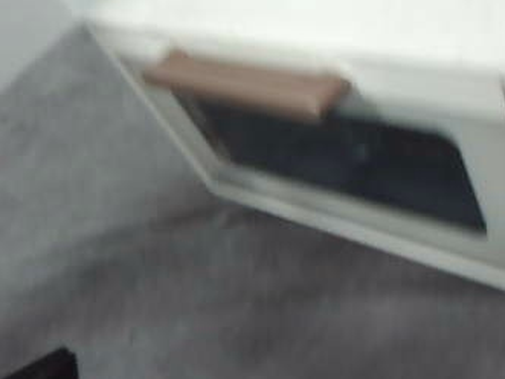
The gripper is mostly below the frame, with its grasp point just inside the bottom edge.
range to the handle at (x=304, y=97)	0.32 meters.
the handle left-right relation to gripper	Left.
